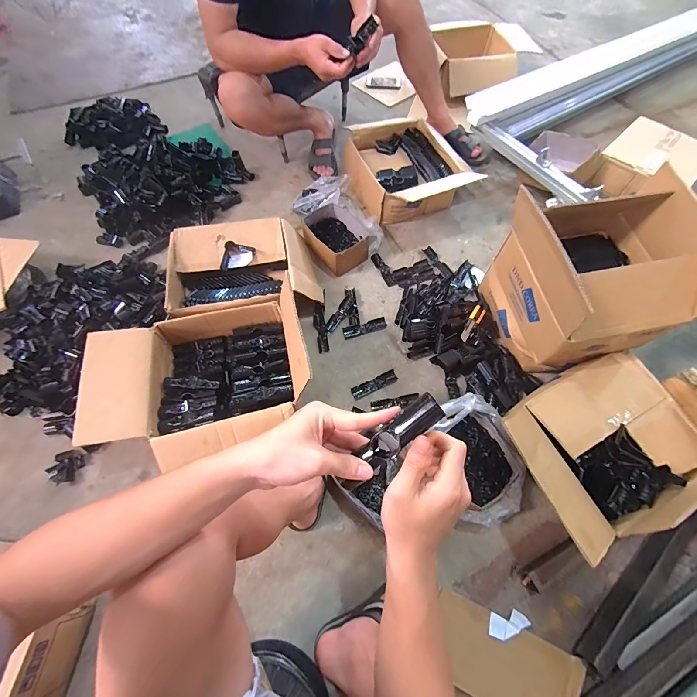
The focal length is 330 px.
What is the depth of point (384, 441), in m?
0.333
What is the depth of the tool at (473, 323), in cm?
91.0
